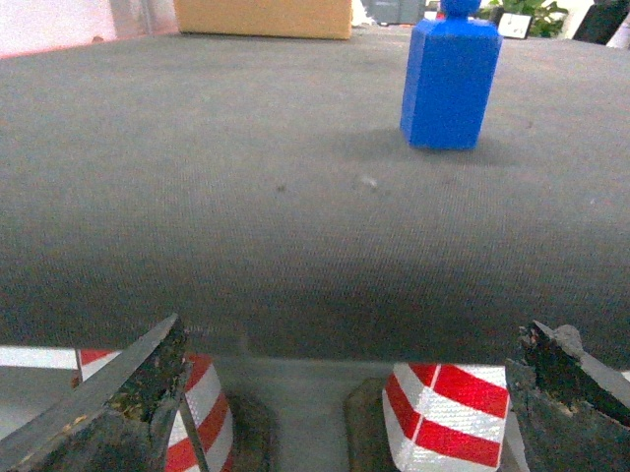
Based on this photo, what's the distance between the surface at 523,355 and the surface at 224,171? Roughly is fine.
189 mm.
Based on this photo, what's the distance between the surface at 547,246 and the surface at 263,191? Roughly is fine.
144 mm.
Based on this photo, what's the distance between the surface at 589,245 and the surface at 536,106? Roughly is fine.
282 mm.
Check the photo: how much farther is the surface at 224,171 than the surface at 200,337? Roughly is fine.
48 mm.
Compute the depth of the surface at 263,191 in camera coordinates. Roughly is fine.
217 mm.
Range to the surface at 536,106? Roughly is fine.
410 mm.
closest to cam between the surface at 589,245 and the surface at 523,355?
The surface at 523,355.
